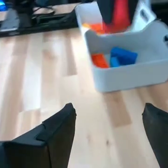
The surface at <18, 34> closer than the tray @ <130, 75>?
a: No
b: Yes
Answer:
a
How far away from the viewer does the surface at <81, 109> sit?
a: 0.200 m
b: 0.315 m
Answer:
b
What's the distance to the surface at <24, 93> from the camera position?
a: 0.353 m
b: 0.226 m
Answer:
a
